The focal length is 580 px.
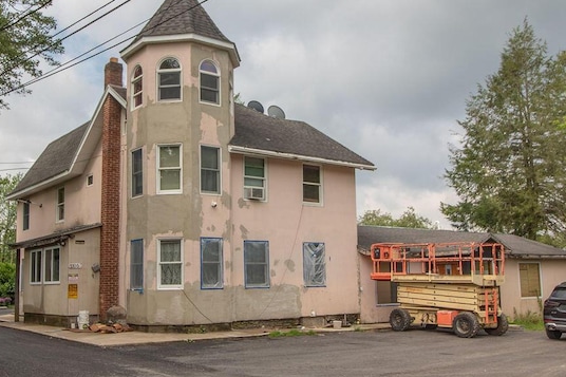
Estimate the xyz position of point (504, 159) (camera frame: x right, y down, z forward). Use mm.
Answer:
(14096, -1824, 37649)

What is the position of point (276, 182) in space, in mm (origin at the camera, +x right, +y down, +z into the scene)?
(-252, -228, 20863)

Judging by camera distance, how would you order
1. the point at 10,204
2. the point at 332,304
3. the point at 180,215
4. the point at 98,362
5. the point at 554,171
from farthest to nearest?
the point at 10,204
the point at 554,171
the point at 332,304
the point at 180,215
the point at 98,362

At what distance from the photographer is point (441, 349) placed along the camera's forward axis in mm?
15384

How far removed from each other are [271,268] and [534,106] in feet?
79.1

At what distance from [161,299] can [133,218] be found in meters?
3.00

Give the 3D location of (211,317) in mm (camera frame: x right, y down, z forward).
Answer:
(-2239, 4037, 18206)

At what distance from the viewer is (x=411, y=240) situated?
979 inches

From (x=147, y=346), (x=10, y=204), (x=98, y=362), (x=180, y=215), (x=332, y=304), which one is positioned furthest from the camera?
(x=10, y=204)

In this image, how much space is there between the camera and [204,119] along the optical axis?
1904 centimetres

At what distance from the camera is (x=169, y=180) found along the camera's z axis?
61.3 feet

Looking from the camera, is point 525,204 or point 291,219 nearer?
point 291,219

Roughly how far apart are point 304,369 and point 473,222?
30.4m

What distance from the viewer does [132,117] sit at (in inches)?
780

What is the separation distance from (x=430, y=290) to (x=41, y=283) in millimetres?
14130

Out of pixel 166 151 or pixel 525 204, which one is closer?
pixel 166 151

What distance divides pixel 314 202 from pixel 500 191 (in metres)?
20.1

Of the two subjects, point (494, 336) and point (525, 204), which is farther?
point (525, 204)

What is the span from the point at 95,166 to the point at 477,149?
2600cm

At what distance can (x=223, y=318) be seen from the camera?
60.5 ft

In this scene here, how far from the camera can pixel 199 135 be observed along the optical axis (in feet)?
61.7

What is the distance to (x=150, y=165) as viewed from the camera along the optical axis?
18.6m

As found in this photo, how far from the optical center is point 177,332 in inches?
701
